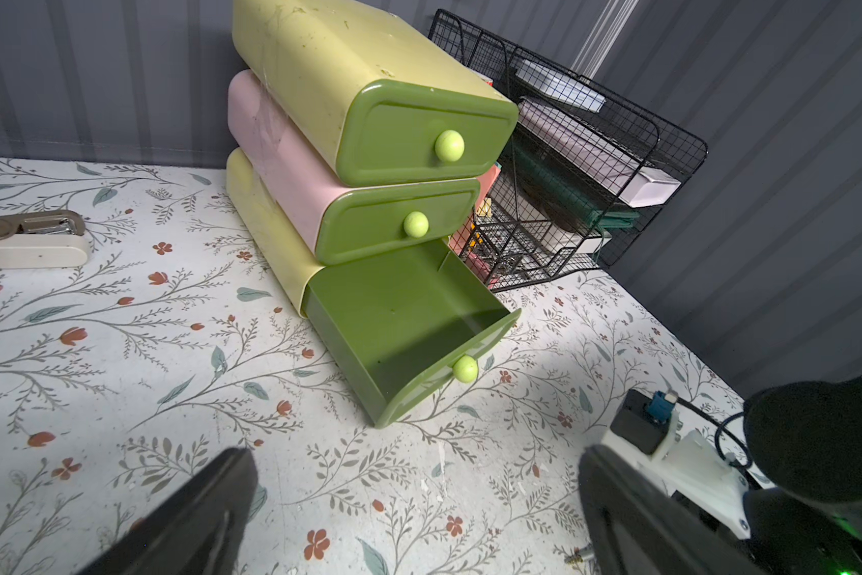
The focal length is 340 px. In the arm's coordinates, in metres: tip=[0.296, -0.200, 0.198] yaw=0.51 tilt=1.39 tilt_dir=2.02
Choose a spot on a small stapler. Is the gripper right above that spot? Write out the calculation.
Small stapler: pixel (36, 238)
Where the gripper would land: below the picture
Error right in the picture: about -0.275 m
Error up in the picture: about 0.189 m
Picture right, in the arm's axes = (cos(yaw), sin(yaw)) = (cos(0.51), sin(0.51)) = (0.873, 0.488)
Picture up, in the arm's axes = (-sin(yaw), cos(yaw)) = (-0.488, 0.873)
Move = error right * picture right + error up * picture up = -0.275 * (0.873, 0.488) + 0.189 * (-0.488, 0.873) = (-0.332, 0.031) m
New position = tip + move = (0.296, -0.200) + (-0.332, 0.031) = (-0.036, -0.169) m
Length of the move = sqrt((-0.332)^2 + 0.031^2) = 0.333 m
Lined up (within 0.02 m)? 0.333 >= 0.02, so no
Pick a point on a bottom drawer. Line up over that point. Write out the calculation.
Bottom drawer: pixel (403, 312)
Where the gripper would land: below the picture
Error right in the picture: about 0.045 m
Error up in the picture: about 0.234 m
Picture right, in the arm's axes = (cos(yaw), sin(yaw)) = (cos(0.51), sin(0.51)) = (0.873, 0.488)
Picture up, in the arm's axes = (-sin(yaw), cos(yaw)) = (-0.488, 0.873)
Move = error right * picture right + error up * picture up = 0.045 * (0.873, 0.488) + 0.234 * (-0.488, 0.873) = (-0.075, 0.226) m
New position = tip + move = (0.296, -0.200) + (-0.075, 0.226) = (0.221, 0.026) m
Length of the move = sqrt((-0.075)^2 + 0.226^2) = 0.238 m
Lined up to begin with (within 0.02 m)? 0.238 >= 0.02, so no
